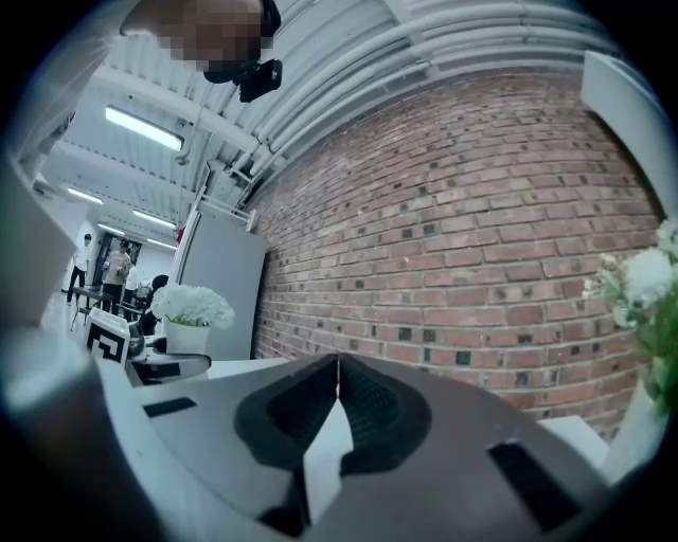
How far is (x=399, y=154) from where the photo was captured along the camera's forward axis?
661mm

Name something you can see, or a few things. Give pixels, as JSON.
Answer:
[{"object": "held flowers", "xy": [193, 306]}]

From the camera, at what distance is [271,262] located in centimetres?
114.7

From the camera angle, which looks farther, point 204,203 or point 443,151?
point 204,203

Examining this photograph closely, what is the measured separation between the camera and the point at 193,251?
708 millimetres

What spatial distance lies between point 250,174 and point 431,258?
209.6 centimetres

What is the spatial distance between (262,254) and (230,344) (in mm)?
640

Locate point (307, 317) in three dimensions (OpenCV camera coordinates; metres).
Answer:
(-0.159, 0.231, 0.764)

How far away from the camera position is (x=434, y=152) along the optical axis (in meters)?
0.55

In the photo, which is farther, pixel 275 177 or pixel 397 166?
pixel 275 177

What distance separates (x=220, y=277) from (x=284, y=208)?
762 mm

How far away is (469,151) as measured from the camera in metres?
0.45

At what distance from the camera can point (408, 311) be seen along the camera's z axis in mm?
485

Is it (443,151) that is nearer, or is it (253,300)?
(443,151)

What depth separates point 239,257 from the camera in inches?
37.11

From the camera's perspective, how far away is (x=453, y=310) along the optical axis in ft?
1.32

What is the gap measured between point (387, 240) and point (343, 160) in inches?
27.80

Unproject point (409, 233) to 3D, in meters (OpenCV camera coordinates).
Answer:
(0.254, -0.135, 0.549)
